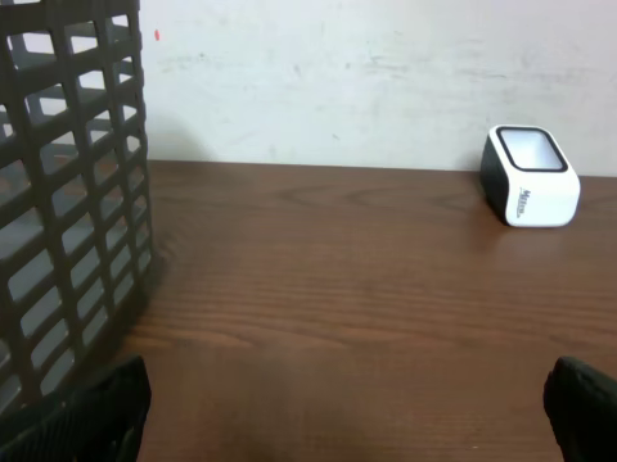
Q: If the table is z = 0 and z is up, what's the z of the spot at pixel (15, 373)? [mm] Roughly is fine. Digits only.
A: 85
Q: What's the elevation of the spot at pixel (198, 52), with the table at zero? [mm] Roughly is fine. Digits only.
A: 147
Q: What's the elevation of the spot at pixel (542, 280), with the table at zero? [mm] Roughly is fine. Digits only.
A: 0
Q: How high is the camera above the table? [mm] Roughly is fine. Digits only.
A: 246
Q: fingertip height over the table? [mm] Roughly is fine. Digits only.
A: 167
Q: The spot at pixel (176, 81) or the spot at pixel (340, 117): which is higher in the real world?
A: spot at pixel (176, 81)
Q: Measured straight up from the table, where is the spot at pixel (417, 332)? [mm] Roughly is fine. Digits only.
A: 0
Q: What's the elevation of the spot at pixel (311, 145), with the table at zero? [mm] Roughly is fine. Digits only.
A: 29
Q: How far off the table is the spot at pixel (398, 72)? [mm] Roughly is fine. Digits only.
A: 136
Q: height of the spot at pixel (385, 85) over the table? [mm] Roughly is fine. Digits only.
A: 119
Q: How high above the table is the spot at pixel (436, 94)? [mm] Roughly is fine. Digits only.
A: 110
